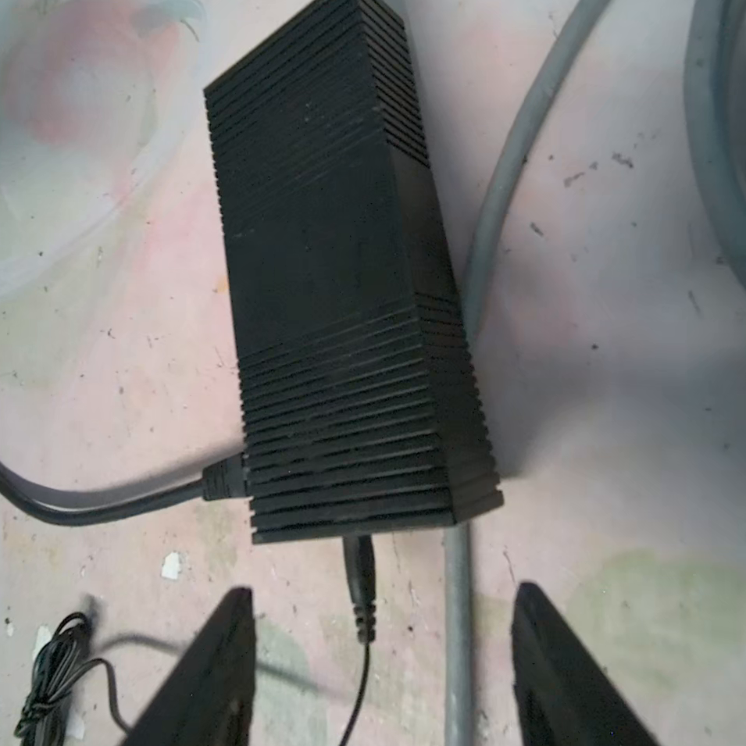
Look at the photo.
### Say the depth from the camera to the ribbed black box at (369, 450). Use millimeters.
131 mm.

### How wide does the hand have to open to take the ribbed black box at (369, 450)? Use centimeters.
7 cm.

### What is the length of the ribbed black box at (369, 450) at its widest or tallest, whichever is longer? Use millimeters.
139 mm.

